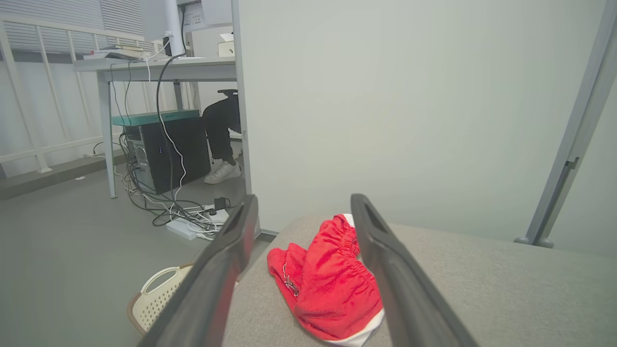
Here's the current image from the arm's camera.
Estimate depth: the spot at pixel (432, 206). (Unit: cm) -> 76.4 centimetres
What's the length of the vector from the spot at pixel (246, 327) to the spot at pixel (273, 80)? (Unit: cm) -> 72.5 centimetres
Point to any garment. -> (327, 284)
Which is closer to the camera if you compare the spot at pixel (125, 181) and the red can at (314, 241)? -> no red can in view
